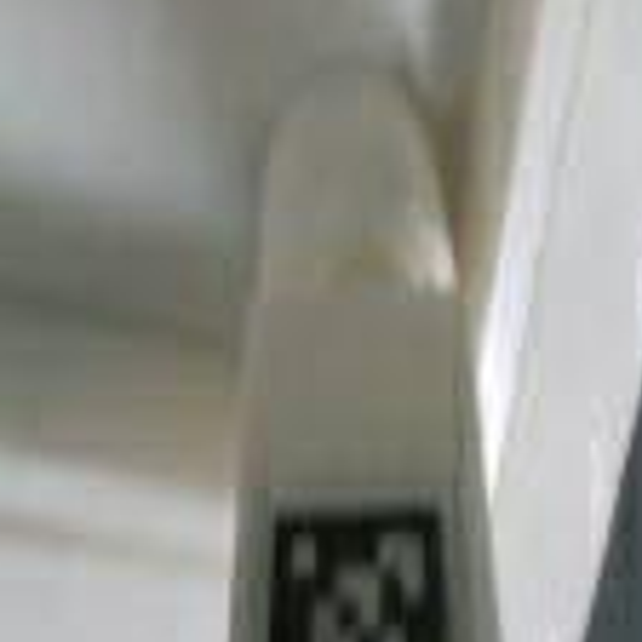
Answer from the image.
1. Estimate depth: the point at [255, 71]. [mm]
154 millimetres
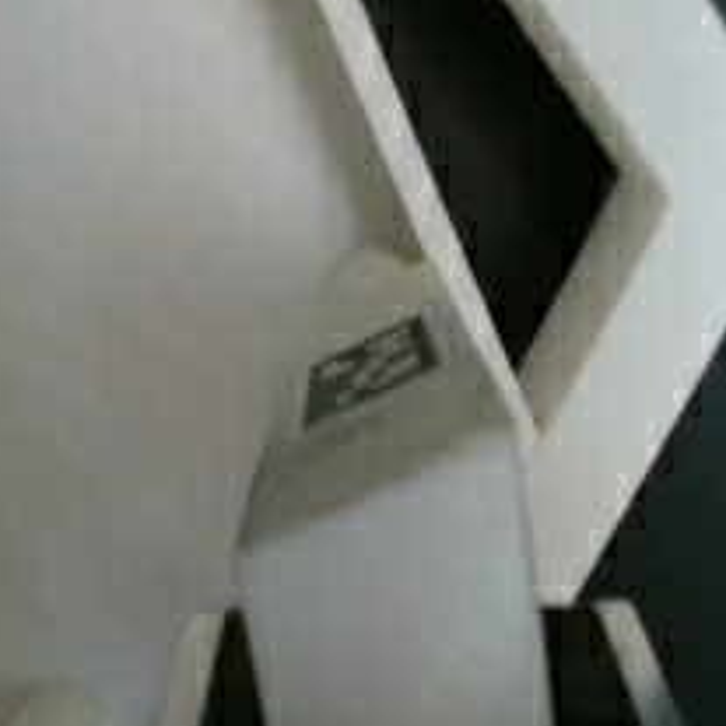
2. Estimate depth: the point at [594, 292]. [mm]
132 millimetres
